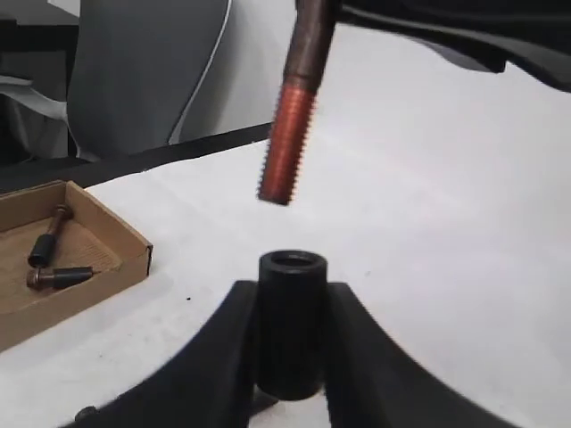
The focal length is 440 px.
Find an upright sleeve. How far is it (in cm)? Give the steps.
Location: (293, 331)
Endpoints: (290, 400), (293, 250)
Apparent span = √((293 - 290)² + (400 - 250)²) = 150 px
Physical span ≈ 3.7 cm
Distance from the camera = focal length × physical span / apparent span = 440 × 3.7 / 150 = 10.9 cm
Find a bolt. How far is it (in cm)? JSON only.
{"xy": [291, 133], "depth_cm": 10.3}
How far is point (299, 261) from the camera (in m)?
0.117
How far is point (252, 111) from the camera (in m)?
1.002
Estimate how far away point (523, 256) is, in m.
0.637
